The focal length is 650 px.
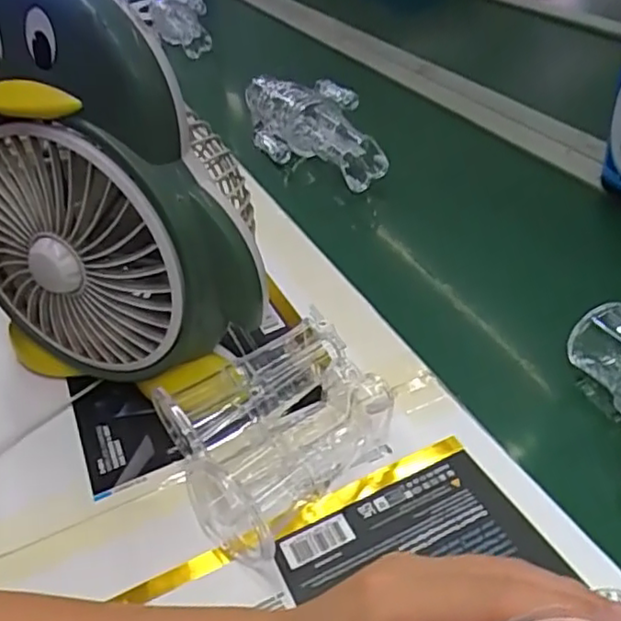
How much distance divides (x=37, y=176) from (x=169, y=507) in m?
0.227

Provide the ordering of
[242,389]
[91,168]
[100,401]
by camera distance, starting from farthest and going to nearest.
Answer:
[100,401] → [242,389] → [91,168]

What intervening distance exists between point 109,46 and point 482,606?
348 mm

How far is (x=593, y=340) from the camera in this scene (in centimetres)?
45.2

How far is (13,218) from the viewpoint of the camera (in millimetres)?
442

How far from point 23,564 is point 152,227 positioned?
22.7 cm

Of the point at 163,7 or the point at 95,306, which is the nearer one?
the point at 95,306

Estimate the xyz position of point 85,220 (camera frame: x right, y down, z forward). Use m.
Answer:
(-0.144, -0.058, 0.415)

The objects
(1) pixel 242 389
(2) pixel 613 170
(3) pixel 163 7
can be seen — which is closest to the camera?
(1) pixel 242 389

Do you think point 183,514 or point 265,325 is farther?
point 265,325

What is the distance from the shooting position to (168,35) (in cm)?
132.5

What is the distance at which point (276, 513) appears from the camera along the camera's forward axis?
0.389 metres

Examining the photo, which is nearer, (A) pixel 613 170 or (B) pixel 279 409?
(B) pixel 279 409

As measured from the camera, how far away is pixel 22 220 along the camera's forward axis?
1.434 ft

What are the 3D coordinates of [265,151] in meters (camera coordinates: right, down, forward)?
(-0.058, -0.208, 0.845)

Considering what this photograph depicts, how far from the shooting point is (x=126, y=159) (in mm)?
385

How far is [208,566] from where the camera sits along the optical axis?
384mm

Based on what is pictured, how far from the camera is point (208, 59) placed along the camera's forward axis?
1.576 meters

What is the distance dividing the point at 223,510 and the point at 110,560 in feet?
0.277

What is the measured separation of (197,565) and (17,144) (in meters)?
0.283

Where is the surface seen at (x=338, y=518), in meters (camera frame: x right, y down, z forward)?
(0.017, 0.128, 0.399)

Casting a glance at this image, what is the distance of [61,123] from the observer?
384 millimetres

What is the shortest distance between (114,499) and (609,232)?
1.865 ft
